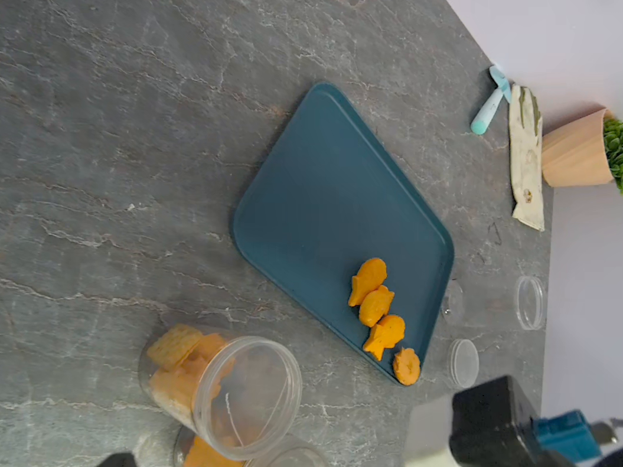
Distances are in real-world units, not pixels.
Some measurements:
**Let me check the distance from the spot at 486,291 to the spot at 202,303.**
Approx. 47.4 centimeters

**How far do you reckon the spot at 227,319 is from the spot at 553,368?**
Approx. 72.3 centimeters

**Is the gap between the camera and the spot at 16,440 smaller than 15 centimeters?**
Nope

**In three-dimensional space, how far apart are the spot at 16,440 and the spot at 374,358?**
Approx. 32.3 centimeters

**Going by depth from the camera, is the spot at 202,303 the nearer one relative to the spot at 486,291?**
Yep

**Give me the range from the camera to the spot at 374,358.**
Approx. 44.5 centimeters

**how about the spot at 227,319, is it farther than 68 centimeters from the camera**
Nope

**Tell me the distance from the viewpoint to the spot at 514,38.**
Approx. 67.9 centimeters

